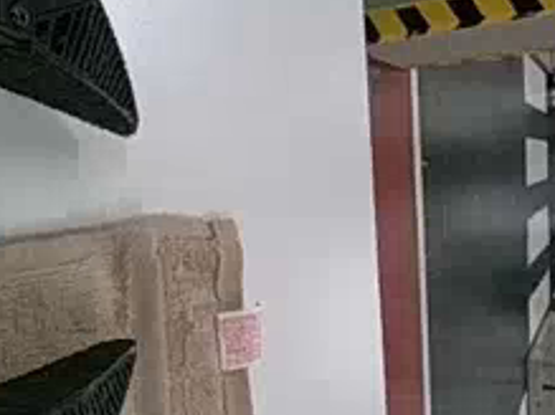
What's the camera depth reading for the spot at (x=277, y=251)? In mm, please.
310 millimeters.
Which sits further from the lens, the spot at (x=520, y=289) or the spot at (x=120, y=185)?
The spot at (x=520, y=289).
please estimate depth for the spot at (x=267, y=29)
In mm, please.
310 millimeters.
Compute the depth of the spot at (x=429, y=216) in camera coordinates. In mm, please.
3123 millimeters.
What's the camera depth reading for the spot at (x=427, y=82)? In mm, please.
3124 millimeters.
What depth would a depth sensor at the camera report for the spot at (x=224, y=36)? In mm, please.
282 millimeters.
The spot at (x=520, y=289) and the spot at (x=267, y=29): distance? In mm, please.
5896 millimeters.
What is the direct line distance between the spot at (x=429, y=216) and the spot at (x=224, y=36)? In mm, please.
2987 millimeters.
